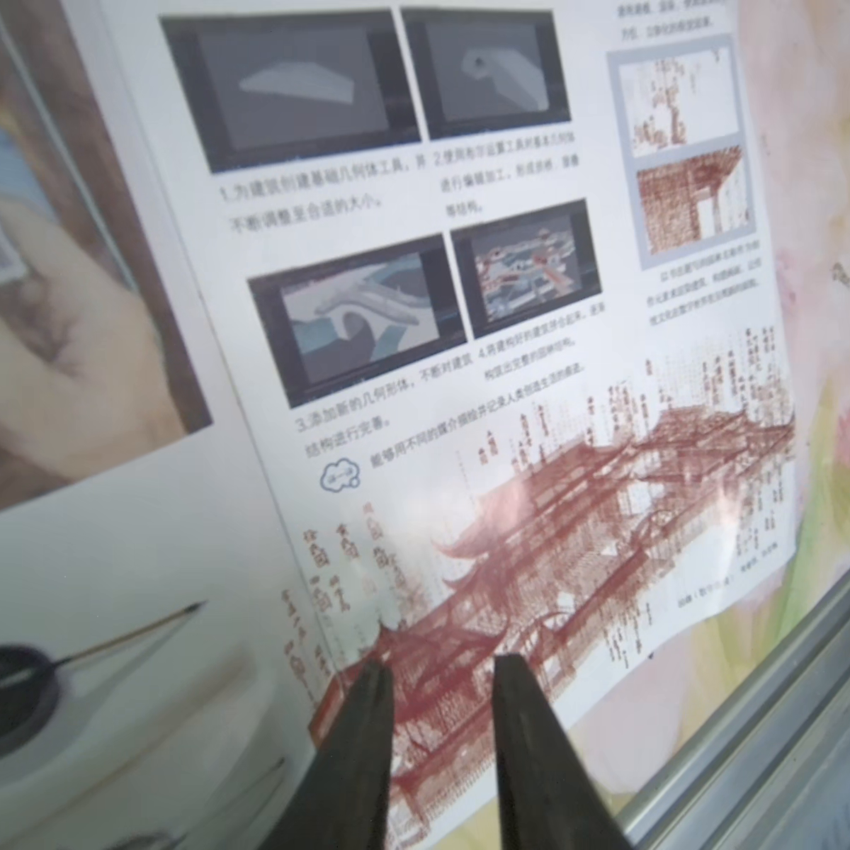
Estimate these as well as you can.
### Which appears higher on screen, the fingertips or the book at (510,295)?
In the camera image, the book at (510,295) appears higher than the fingertips.

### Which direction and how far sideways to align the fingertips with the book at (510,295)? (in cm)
About 1.6 centimetres right.

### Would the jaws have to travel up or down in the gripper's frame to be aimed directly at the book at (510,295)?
Shift up.

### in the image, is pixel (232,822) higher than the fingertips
No.

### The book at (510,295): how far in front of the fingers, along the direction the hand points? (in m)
Still 0.061 metres.

